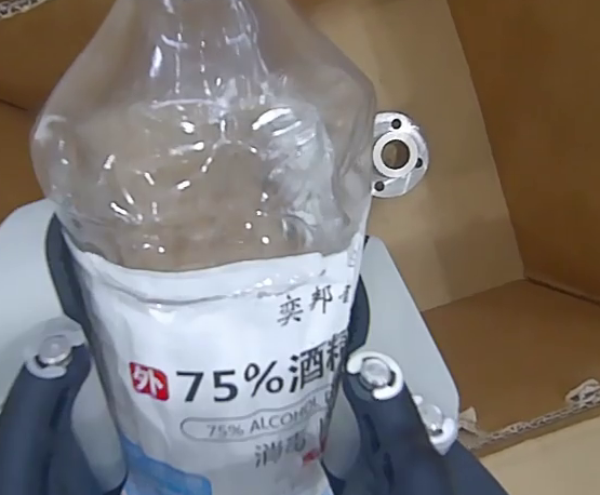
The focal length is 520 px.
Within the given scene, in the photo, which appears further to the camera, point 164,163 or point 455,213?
point 455,213

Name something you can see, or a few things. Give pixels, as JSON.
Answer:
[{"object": "clear bottle", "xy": [202, 129]}]

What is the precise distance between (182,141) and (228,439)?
0.056m

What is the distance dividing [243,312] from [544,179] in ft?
0.946

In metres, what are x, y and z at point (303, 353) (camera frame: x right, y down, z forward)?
(0.001, 0.019, 0.092)

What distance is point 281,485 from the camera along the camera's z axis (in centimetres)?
10.7

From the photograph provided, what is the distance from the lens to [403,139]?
0.324m

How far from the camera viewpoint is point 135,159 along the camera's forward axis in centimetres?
7.5

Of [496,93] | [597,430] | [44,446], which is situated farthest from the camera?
[496,93]

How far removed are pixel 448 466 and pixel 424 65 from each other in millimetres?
311

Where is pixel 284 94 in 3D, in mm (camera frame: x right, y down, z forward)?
(-2, -23, 78)

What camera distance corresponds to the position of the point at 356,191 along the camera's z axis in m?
0.088

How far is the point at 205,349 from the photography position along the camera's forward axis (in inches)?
3.30

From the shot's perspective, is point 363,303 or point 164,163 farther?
point 363,303

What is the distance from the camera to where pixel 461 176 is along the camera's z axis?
365 mm

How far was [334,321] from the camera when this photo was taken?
95 mm

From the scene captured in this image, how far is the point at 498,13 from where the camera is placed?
30.8 centimetres

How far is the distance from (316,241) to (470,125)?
30.9 cm
